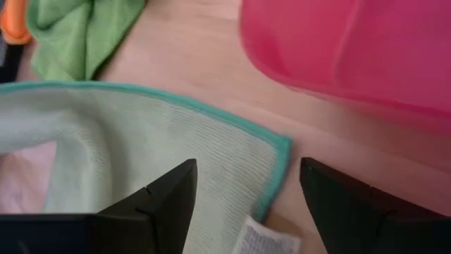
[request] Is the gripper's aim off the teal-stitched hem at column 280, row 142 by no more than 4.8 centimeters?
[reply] Yes
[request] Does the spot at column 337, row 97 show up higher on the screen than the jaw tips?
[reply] Yes
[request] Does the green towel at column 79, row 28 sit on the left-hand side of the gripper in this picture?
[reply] Yes
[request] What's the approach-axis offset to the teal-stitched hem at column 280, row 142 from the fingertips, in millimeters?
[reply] About 10 millimeters
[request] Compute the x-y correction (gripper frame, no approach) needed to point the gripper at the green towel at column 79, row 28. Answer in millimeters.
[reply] Left: 163 millimeters and up: 71 millimeters
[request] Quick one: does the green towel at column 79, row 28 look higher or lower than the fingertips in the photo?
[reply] Higher
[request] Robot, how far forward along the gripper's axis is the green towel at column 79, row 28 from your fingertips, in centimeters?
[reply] About 16.0 centimeters
